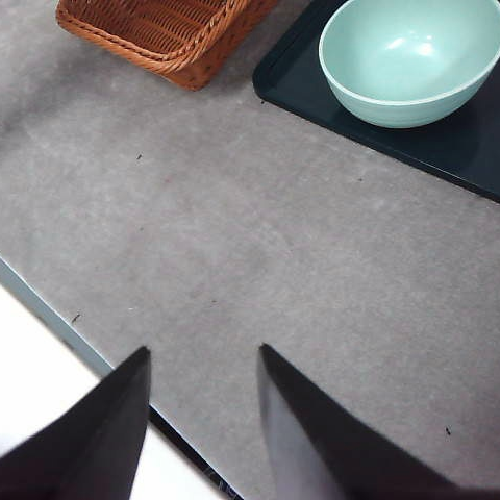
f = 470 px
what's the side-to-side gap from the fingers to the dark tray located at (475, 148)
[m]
About 0.193 m right, I think.
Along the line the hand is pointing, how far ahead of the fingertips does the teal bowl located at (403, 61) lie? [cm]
Approximately 30.6 cm.
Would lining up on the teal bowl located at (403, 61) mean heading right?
yes
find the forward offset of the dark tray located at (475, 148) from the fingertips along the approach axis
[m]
Still 0.233 m.
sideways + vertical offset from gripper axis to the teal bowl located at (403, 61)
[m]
It's 0.163 m right and 0.075 m up.
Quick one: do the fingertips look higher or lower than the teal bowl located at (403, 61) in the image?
The fingertips are lower in the image.
